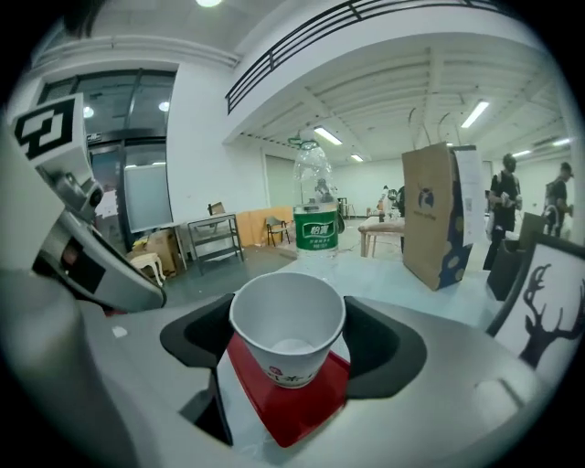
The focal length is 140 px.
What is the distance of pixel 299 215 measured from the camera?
26.0cm

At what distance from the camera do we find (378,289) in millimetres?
242

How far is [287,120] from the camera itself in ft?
8.00

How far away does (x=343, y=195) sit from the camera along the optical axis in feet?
16.80

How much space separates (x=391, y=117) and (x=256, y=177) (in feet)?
11.37

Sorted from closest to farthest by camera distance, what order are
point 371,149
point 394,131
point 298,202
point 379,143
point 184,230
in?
point 298,202, point 184,230, point 394,131, point 379,143, point 371,149

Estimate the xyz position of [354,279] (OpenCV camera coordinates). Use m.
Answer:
(0.144, 0.111, 0.292)

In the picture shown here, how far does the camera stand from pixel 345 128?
269.8 cm

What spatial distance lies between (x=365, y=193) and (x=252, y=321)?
550.1 cm

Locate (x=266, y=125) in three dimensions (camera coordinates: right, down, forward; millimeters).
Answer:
(-552, -2324, 2597)

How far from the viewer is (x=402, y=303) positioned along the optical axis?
0.620 feet

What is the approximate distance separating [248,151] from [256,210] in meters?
1.53

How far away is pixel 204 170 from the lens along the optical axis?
2.44 metres

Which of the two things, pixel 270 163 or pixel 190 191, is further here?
pixel 270 163

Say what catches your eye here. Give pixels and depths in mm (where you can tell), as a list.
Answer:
- red tray [294,412]
- white paper cup [288,338]: 107 mm

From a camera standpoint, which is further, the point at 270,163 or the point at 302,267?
the point at 270,163

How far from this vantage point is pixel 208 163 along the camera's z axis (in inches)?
97.45

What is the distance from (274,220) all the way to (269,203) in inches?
20.88
